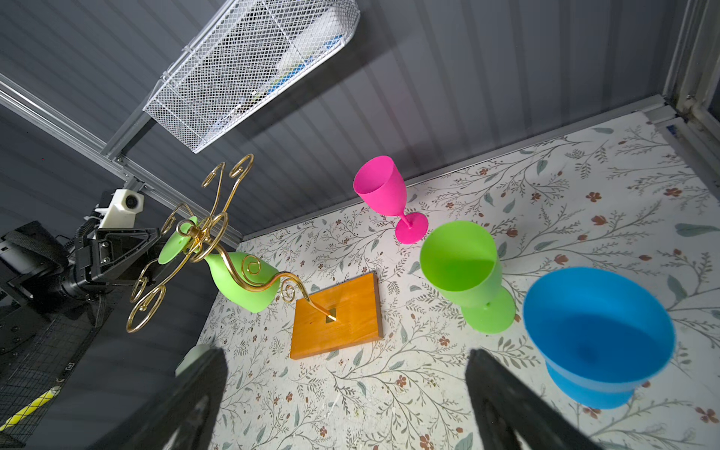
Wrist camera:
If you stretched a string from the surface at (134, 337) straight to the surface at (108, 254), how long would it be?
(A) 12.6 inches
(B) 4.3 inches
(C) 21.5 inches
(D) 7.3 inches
C
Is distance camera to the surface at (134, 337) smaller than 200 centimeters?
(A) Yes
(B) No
A
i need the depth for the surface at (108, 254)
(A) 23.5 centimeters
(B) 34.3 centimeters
B
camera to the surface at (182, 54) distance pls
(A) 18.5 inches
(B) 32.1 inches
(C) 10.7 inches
A
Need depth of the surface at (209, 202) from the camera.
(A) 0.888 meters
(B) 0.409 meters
A
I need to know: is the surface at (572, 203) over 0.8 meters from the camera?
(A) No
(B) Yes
A
